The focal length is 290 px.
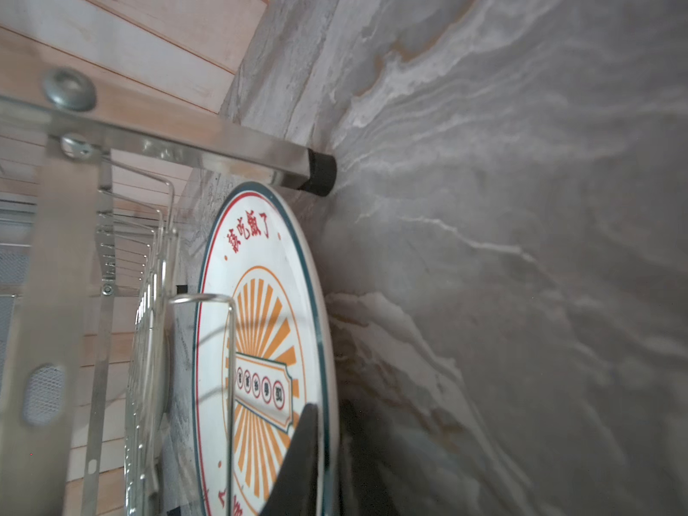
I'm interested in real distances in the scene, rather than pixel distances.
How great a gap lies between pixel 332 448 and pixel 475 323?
0.045m

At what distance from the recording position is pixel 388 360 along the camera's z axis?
0.089m

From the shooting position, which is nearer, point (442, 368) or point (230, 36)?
point (442, 368)

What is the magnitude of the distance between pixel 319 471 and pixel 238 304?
12.4cm

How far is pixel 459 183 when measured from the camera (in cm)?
7.3

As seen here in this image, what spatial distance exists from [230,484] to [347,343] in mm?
127

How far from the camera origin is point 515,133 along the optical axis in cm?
6.4

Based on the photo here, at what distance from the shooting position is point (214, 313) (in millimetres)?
197

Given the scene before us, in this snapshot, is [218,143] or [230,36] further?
[230,36]

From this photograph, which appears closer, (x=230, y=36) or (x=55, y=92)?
(x=55, y=92)

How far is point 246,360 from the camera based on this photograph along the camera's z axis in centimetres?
16.1

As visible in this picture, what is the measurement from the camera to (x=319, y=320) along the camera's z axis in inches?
3.27

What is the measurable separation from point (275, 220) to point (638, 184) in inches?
4.20

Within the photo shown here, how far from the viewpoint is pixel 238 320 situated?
17.3 cm

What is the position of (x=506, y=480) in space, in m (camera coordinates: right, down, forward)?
(0.033, 0.043, 0.063)

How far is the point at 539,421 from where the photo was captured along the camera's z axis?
0.192ft

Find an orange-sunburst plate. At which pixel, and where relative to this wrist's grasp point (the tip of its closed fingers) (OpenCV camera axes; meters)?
(256, 313), offset (-0.041, -0.021, 0.059)

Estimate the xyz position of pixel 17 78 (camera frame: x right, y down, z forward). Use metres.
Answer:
(-0.073, -0.038, 0.060)
